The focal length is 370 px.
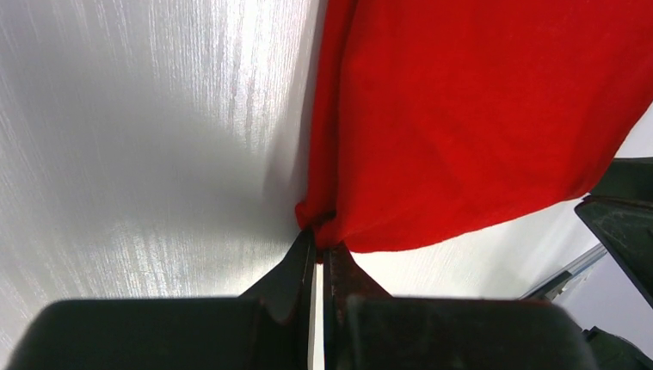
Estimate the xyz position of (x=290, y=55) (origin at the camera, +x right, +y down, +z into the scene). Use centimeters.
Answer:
(-1.0, -3.5, 10.0)

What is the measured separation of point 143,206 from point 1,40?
0.048 metres

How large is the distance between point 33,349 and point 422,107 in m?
0.127

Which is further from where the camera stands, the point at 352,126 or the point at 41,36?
the point at 352,126

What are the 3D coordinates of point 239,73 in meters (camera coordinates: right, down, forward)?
(-0.022, -0.028, 0.095)

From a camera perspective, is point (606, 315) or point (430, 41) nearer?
point (430, 41)

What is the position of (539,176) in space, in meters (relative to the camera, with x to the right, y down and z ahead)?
(0.123, -0.005, 0.214)

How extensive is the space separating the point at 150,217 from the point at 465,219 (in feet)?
0.511

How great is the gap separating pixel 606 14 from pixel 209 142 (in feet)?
0.615

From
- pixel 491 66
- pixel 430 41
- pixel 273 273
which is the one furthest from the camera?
pixel 491 66

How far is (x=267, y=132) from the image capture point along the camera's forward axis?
110mm

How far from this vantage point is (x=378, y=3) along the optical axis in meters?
0.103

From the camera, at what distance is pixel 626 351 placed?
17.31 inches

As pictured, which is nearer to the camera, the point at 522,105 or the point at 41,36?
the point at 41,36

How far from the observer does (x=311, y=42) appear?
0.332 feet

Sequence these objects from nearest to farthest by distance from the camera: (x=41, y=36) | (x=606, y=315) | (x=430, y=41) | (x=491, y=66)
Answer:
(x=41, y=36) → (x=430, y=41) → (x=491, y=66) → (x=606, y=315)

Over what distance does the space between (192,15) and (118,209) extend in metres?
0.053

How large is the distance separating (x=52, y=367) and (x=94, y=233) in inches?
3.05

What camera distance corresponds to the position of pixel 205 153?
102 millimetres

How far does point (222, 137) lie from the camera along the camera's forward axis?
0.102 m

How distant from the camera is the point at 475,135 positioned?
0.537ft

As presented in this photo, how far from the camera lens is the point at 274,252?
14.3 centimetres

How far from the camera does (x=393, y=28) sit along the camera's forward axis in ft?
0.362
